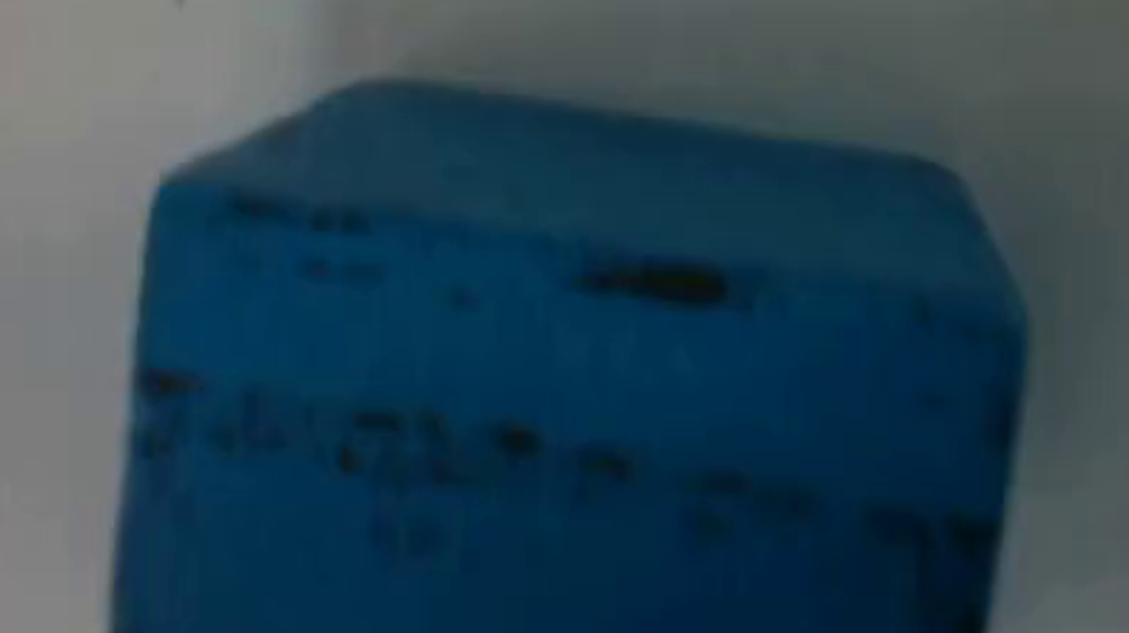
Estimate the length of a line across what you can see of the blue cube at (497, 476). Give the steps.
Physical span ≈ 5.0 cm
Endpoints: (133, 440), (998, 527)
Span in pixels = √((998 − 133)² + (527 − 440)²) = 869 px
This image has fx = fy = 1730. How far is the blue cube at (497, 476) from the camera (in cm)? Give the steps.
Distance from the camera = focal length × physical span / span in pixels = 1730 × 5.0 / 869 = 10.0 cm
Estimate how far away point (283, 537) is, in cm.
10.1
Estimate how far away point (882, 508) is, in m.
0.10
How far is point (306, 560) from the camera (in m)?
0.10
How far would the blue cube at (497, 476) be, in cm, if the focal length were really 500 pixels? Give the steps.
Distance from the camera = focal length × physical span / span in pixels = 500 × 5.0 / 869 = 2.9 cm
